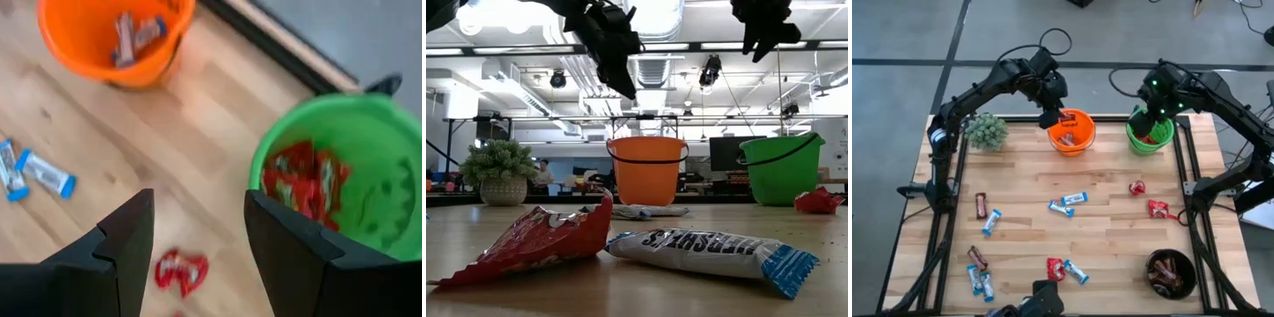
How far must I translate sideways so my jaws align with the green pail at (392, 203)?
=> 20.6 cm to the right
how far is the green pail at (392, 203) in front of gripper along the direction its pointing
=> 15.8 cm
